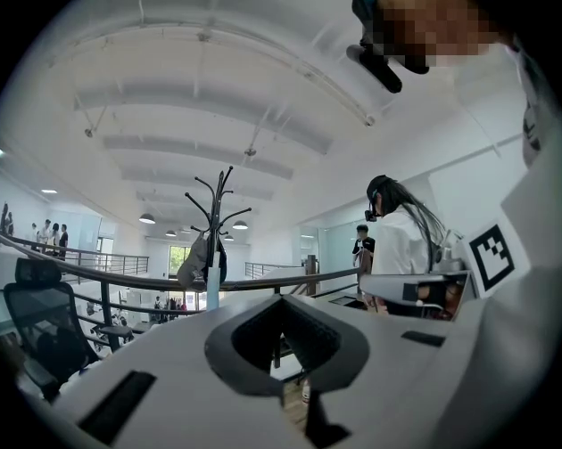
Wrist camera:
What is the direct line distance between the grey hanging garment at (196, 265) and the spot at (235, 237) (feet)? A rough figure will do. 21 ft
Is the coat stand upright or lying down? Upright
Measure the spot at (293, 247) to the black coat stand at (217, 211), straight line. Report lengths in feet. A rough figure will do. 12 ft
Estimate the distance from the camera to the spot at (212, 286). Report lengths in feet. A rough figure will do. 2 ft
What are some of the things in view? Office chair, coat stand, railing, people, ceiling lamps, black-and-white marker
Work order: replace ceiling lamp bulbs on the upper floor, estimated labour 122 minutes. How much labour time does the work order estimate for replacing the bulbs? 122 minutes
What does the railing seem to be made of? Dark painted metal
